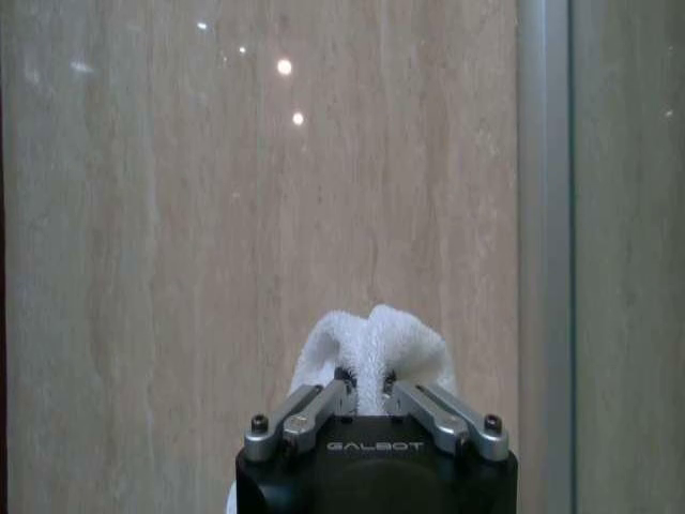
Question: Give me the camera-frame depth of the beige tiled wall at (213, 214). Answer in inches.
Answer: 13.0

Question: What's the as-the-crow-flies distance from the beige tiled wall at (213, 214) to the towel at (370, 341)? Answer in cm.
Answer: 21.4

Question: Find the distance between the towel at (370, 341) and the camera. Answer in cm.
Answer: 18.2

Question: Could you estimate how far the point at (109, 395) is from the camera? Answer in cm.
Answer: 32.6

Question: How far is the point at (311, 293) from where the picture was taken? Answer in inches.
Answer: 13.1

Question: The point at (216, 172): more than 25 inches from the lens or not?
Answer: nope

